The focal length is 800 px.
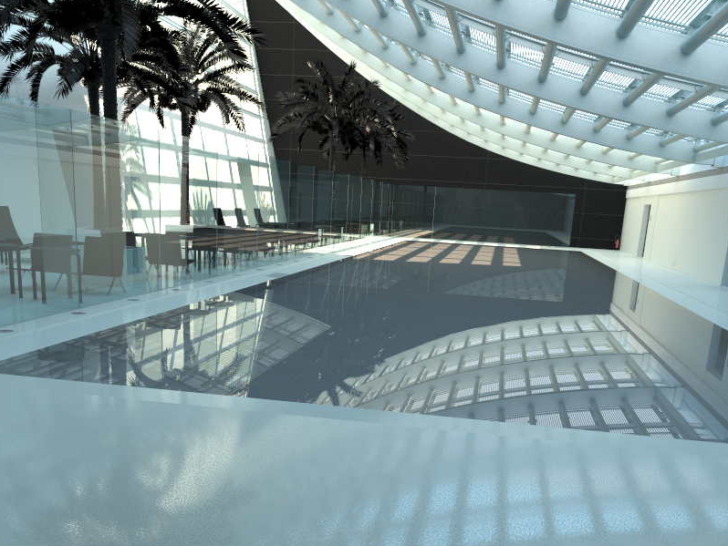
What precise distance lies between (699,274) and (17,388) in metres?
22.7

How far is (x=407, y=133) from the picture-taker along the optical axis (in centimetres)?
4122

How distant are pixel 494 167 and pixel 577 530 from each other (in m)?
40.3

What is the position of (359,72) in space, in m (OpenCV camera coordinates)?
(-0.22, -10.07, 43.80)

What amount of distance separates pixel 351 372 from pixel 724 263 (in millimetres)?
17214

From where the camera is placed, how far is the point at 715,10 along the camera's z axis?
1107cm

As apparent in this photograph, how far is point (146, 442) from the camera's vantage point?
17.6 feet

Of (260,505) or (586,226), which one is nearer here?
(260,505)

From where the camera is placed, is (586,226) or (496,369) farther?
(586,226)

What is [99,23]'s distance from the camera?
568 inches

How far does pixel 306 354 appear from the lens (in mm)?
9187

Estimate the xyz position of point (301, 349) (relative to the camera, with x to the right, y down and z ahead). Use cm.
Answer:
(-74, 90, 946)

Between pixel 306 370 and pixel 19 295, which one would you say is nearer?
pixel 306 370

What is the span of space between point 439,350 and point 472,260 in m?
18.6

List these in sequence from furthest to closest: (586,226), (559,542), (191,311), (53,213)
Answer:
(586,226) > (191,311) > (53,213) > (559,542)

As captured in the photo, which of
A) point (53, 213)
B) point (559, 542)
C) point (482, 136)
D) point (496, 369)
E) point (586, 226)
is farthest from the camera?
point (586, 226)

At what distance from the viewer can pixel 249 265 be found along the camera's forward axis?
19.2 metres

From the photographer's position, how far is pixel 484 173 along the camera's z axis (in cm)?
4357

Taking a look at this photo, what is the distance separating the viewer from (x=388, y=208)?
4155cm

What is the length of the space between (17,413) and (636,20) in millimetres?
9485

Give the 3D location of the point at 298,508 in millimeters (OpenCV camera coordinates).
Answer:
(-367, 1304, 4308)

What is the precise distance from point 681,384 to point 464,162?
35.8m

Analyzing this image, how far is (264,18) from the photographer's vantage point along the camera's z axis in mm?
44974
